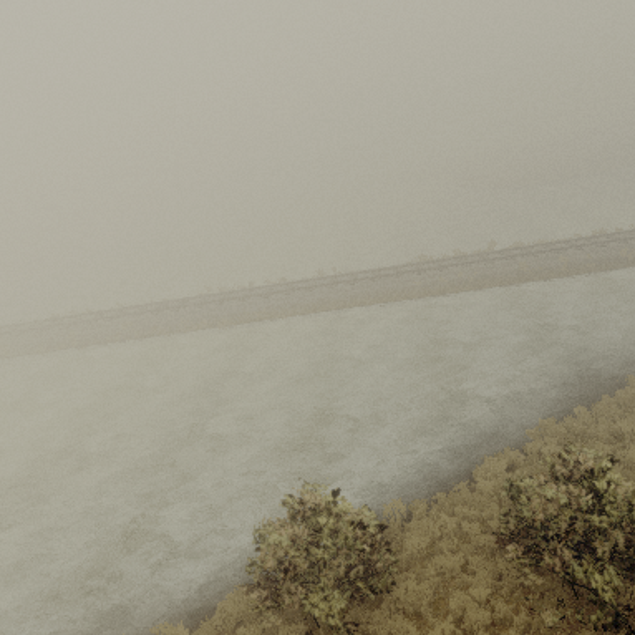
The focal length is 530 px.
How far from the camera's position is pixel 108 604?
14.9 metres

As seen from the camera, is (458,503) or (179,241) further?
(179,241)

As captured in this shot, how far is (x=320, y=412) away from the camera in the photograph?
21.5m

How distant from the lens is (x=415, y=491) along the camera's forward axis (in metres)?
15.9

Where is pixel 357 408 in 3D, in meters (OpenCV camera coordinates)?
(1.65, 3.41, 21.12)

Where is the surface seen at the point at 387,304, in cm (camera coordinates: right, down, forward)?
(419, -89, 3097)

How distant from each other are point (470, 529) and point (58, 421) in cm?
1952

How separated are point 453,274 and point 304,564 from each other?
2372cm

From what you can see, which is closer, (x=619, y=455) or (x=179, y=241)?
(x=619, y=455)

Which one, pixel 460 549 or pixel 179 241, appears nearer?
pixel 460 549

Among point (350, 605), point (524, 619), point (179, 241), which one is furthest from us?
point (179, 241)

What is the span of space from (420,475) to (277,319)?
56.2ft

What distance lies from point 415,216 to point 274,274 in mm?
19617

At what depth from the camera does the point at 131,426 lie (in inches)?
937

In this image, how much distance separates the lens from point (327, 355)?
2638 cm

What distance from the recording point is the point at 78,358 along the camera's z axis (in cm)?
3344

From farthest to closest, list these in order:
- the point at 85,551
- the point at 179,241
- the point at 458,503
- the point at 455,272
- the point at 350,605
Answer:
the point at 179,241 > the point at 455,272 > the point at 85,551 > the point at 458,503 > the point at 350,605

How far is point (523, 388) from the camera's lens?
1962cm

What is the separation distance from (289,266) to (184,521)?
2916 cm
